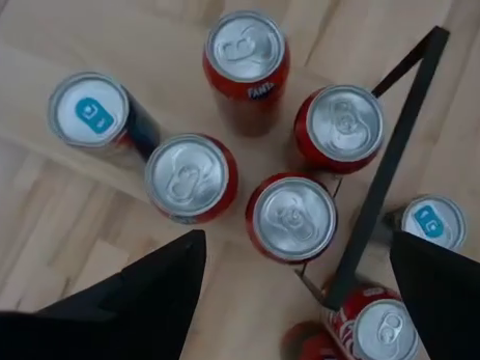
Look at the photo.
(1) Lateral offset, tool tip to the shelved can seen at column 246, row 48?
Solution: Estimate: 2.8 cm left.
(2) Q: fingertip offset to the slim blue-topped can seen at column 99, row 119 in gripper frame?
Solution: The slim blue-topped can seen at column 99, row 119 is 12.0 cm left, 2.5 cm up and 11.9 cm forward.
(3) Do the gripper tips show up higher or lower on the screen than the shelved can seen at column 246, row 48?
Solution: The gripper tips are lower in the camera image.
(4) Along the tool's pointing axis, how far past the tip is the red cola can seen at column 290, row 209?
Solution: Roughly 11.0 cm.
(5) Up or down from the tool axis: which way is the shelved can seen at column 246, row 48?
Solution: In the gripper frame, pointing straight at the shelved can seen at column 246, row 48 requires the gripper to move up.
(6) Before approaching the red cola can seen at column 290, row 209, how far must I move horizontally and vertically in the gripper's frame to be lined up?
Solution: The sideways and vertical offset from the gripper's axis to the red cola can seen at column 290, row 209 is 0.3 cm right and 3.3 cm down.
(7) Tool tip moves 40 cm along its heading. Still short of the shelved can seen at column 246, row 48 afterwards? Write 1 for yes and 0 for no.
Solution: 0
